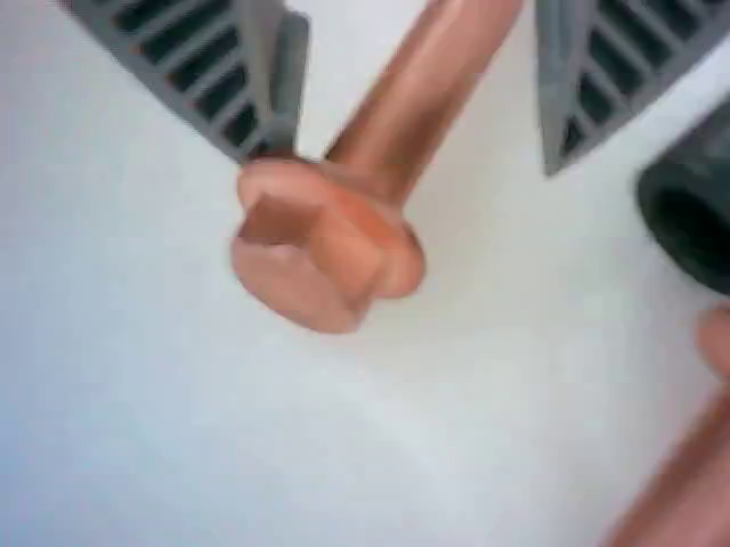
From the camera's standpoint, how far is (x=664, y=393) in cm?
13.8

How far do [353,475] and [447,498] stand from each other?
31 millimetres

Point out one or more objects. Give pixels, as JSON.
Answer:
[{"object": "white paper sheet", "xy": [171, 433]}]

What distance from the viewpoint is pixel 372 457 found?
0.493ft

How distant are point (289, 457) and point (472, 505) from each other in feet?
0.194

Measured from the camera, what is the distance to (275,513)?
163 millimetres

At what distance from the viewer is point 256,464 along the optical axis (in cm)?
15.2

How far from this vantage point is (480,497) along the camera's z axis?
0.159 meters

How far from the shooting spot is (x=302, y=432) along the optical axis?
0.146 m

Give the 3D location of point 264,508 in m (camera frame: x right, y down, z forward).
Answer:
(-0.028, 0.075, 0.162)

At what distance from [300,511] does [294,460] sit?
0.022 m

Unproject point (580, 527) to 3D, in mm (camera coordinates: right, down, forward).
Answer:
(72, 83, 166)

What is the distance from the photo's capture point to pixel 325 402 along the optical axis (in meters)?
0.140

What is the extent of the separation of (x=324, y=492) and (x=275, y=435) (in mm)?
27

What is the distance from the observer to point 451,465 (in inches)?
5.99
